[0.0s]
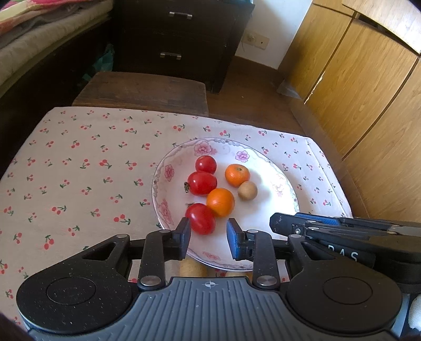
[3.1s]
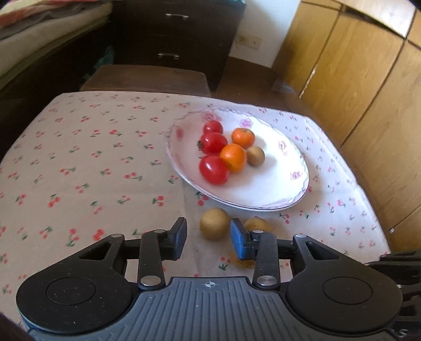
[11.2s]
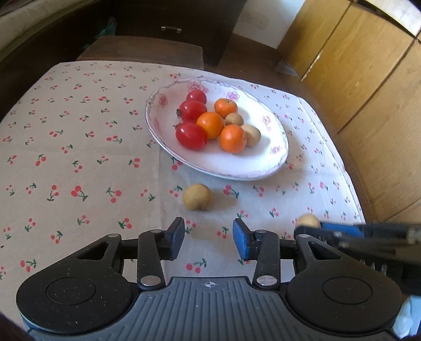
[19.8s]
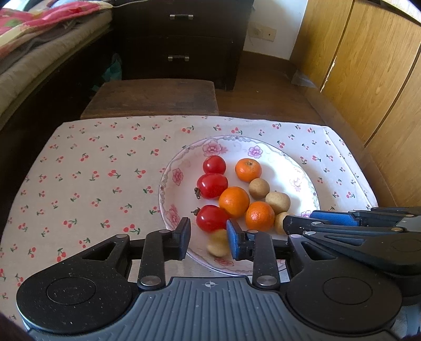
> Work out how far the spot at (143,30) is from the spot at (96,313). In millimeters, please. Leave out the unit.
887
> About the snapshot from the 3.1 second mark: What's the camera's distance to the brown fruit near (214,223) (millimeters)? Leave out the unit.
171
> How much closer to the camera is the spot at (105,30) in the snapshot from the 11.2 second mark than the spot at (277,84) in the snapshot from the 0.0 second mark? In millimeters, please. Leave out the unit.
670
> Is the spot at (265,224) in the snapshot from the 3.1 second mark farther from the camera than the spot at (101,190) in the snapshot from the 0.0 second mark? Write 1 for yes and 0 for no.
0
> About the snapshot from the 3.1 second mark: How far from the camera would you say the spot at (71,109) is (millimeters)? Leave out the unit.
257
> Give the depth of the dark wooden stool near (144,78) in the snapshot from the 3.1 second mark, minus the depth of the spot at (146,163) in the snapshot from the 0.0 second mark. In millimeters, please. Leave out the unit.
111
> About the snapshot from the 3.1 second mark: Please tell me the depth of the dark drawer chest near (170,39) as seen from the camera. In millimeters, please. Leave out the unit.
698
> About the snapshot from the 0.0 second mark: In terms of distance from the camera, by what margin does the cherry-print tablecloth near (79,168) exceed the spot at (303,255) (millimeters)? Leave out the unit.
149
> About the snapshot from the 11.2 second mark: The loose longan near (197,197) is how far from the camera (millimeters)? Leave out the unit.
181
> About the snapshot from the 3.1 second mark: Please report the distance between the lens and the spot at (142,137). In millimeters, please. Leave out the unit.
255
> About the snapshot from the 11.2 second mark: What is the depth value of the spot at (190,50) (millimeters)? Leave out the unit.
403
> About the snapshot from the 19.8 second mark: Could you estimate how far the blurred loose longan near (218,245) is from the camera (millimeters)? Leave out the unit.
179
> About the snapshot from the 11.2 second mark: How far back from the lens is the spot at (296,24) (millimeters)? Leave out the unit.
887
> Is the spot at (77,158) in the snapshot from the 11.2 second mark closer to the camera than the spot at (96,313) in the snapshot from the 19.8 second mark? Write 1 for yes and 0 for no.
0
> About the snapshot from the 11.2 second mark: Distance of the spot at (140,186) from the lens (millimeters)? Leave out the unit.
188
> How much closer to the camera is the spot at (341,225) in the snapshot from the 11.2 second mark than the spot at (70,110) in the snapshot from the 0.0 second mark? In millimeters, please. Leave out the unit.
122
